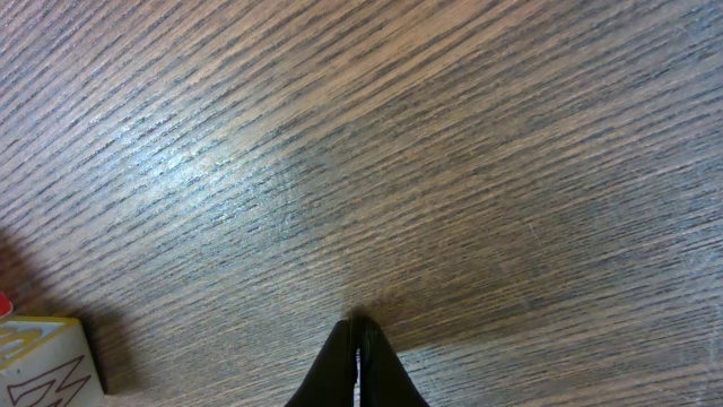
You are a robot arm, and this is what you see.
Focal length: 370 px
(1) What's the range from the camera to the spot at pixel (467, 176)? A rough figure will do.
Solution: 8cm
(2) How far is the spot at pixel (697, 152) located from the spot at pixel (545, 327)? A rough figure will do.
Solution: 5cm
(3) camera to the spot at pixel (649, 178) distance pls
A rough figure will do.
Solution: 7cm
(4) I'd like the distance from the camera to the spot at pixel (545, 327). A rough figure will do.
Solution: 9cm
